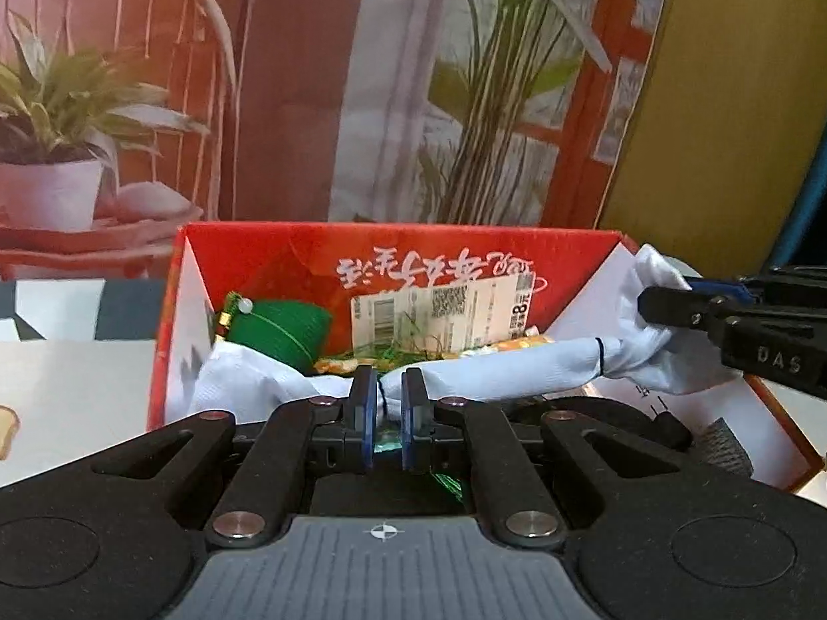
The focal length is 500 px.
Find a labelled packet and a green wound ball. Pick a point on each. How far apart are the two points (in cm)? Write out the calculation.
Labelled packet: pixel (440, 313), depth ≈ 34.1 cm
Green wound ball: pixel (280, 333), depth ≈ 25.7 cm
Difference in the image plane ≈ 9.4 cm
Depth difference = 34.1 − 25.7 = 8.4 cm
Straight-line distance = √(difference in the image plane² + depth difference²) = √(9.4² + 8.4²) = 12.6 cm
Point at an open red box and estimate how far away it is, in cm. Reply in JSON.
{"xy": [395, 248], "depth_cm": 30.6}
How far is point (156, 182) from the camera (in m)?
0.52
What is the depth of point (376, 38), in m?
0.50
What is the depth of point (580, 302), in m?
0.36
